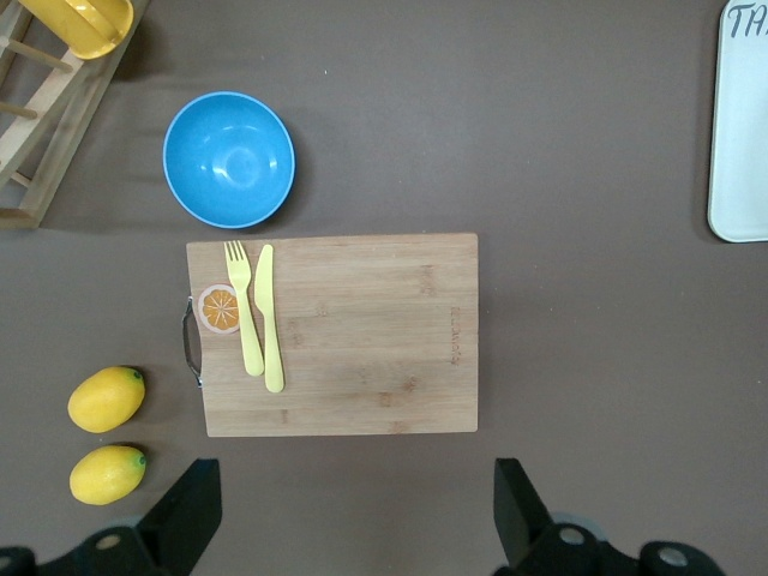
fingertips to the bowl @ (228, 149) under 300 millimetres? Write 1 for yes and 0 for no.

0

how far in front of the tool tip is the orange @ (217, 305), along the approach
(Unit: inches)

roughly 14.6 inches

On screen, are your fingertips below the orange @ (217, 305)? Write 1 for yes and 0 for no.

1

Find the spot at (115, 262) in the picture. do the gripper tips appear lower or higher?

lower

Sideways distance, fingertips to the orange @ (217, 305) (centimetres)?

left by 18.5 centimetres

